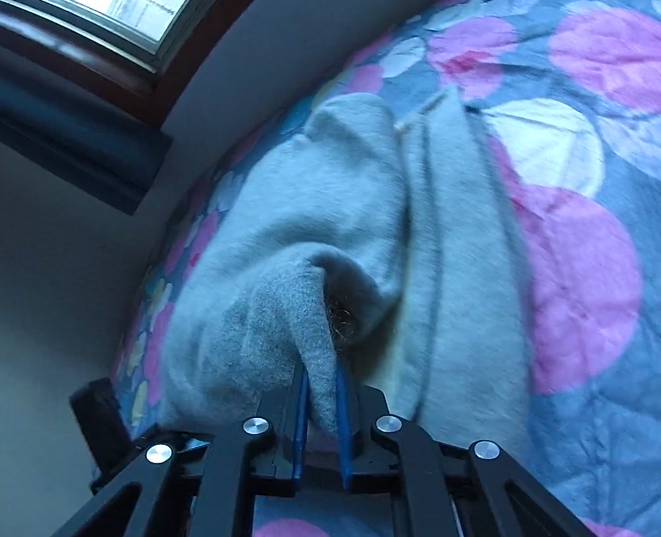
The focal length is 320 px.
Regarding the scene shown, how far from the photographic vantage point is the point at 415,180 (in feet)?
0.633

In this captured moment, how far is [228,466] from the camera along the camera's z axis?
0.199ft

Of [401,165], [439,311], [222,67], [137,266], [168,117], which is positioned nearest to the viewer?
[439,311]

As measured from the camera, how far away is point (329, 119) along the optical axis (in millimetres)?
226

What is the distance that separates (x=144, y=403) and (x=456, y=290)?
2.041 feet

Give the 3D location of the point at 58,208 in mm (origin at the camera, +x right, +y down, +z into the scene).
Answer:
(-1086, -259, 904)

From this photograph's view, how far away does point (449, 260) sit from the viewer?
157mm

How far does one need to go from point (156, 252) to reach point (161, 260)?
6.53 inches

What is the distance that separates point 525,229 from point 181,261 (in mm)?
715

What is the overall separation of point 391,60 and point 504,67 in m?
0.220

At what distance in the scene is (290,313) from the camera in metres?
0.124

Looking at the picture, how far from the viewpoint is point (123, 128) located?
0.646 meters

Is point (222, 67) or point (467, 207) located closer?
point (467, 207)

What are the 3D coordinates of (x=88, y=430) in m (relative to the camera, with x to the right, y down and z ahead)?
(-0.202, 0.133, 0.181)

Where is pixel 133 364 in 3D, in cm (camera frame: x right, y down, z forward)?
(-54.0, 25.7, 71.9)

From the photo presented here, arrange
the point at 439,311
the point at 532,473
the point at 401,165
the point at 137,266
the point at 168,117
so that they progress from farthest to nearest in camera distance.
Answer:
1. the point at 137,266
2. the point at 168,117
3. the point at 401,165
4. the point at 439,311
5. the point at 532,473

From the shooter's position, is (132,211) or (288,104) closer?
(288,104)

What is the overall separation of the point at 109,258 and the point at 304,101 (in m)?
1.129

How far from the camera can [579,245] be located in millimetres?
127

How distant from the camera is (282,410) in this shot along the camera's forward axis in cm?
9.0

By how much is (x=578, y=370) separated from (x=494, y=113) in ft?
0.652

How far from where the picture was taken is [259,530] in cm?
16.9

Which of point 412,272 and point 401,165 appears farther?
point 401,165
